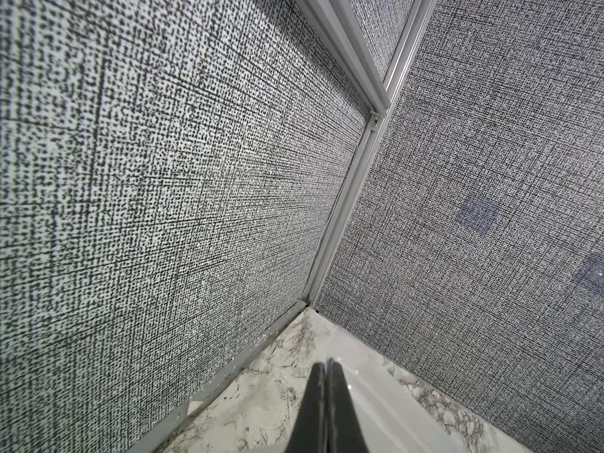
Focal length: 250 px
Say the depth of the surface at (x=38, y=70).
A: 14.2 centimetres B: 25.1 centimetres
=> A
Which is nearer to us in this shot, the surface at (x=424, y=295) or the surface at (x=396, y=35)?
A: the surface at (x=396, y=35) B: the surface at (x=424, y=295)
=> A
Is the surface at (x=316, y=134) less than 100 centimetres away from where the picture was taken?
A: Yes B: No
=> A
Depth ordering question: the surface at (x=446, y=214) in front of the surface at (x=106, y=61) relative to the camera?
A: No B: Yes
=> A
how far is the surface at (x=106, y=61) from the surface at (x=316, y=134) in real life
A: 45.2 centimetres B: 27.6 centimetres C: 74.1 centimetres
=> B
